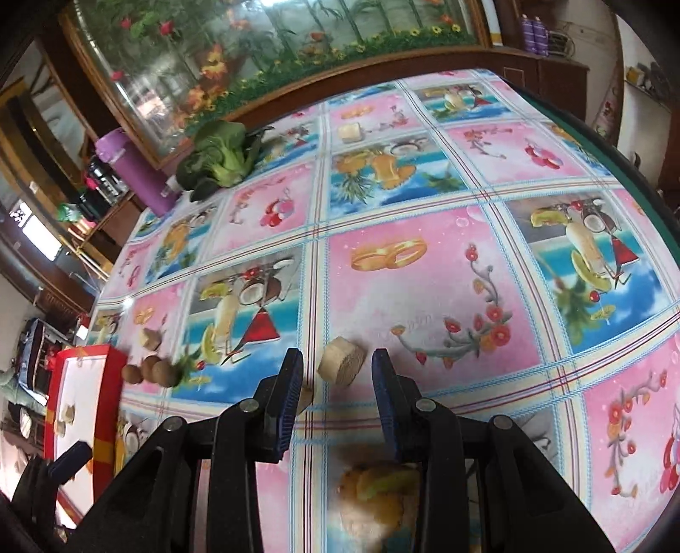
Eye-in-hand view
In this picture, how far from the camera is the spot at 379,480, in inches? 4 in.
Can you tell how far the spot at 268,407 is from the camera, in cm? 8 cm, roughly.
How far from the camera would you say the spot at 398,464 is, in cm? Around 11 cm.
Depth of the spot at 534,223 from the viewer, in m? It's 0.15 m away.
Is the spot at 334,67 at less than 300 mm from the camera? no
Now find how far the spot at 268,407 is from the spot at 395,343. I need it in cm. It's about 9 cm.
